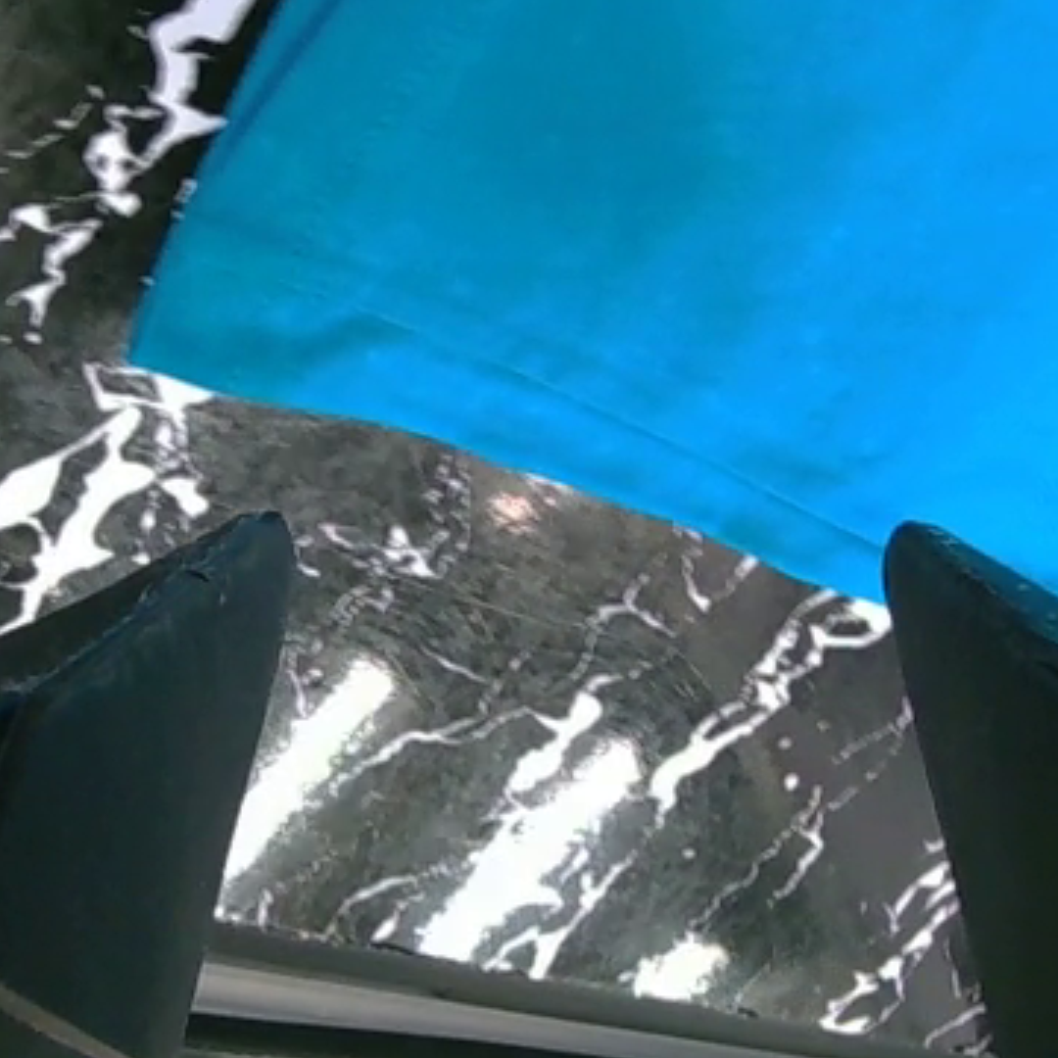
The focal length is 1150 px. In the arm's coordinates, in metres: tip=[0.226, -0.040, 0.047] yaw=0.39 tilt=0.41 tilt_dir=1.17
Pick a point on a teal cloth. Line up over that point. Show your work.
Teal cloth: at (809, 119)
Where the gripper would land: (517, 392)
Offset right in the image ≈ 0.045 m
Offset up in the image ≈ 0.041 m
Image right, in the arm's axes = (cos(yaw), sin(yaw)) = (cos(0.39), sin(0.39)) = (0.925, 0.380)
Image up, in the arm's axes = (-sin(yaw), cos(yaw)) = (-0.380, 0.925)
Move = offset right * image right + offset up * image up = 0.045 * (0.925, 0.380) + 0.041 * (-0.380, 0.925) = (0.026, 0.055) m
New position = tip + move = (0.226, -0.040) + (0.026, 0.055) = (0.252, 0.015) m
Distance to move = sqrt(0.026^2 + 0.055^2) = 0.061 m
Lined up before the move (within 0.02 m)? 0.061 >= 0.02, so no
